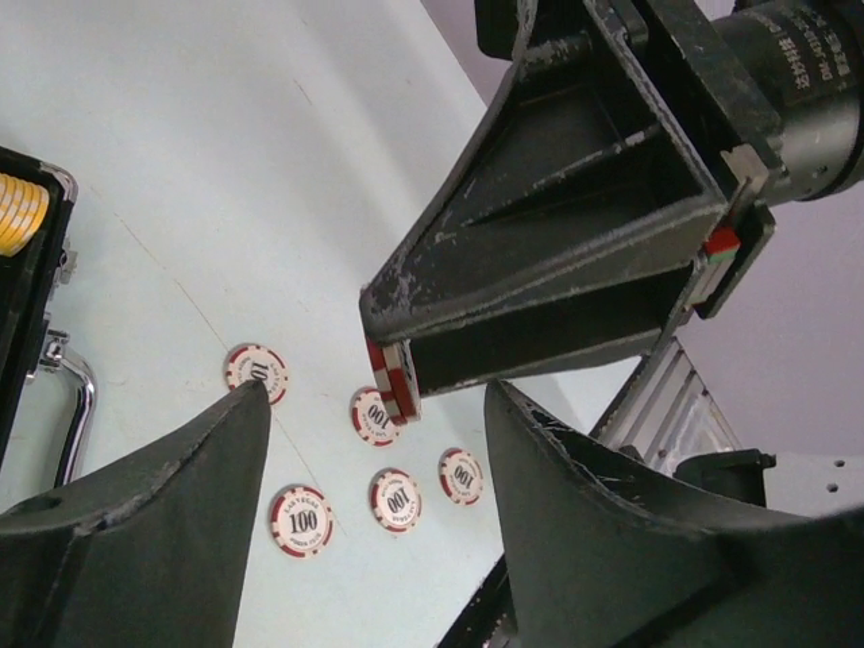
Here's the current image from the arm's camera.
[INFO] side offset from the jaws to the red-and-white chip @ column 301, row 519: 4.3 centimeters left
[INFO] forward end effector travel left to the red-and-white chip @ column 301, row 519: 4.9 centimeters
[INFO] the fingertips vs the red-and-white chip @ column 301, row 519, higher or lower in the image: higher
